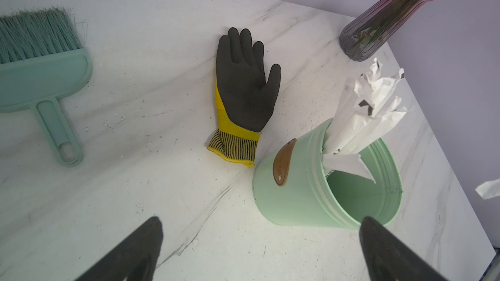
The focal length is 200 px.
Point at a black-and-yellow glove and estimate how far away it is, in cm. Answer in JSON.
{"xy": [245, 97], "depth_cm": 33.2}
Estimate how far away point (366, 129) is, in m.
0.135
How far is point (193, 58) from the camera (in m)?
0.335
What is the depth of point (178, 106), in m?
0.295
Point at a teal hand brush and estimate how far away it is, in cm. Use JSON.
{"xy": [37, 60], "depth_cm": 23.2}
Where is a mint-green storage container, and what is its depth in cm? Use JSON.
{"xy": [313, 201], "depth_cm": 18.6}
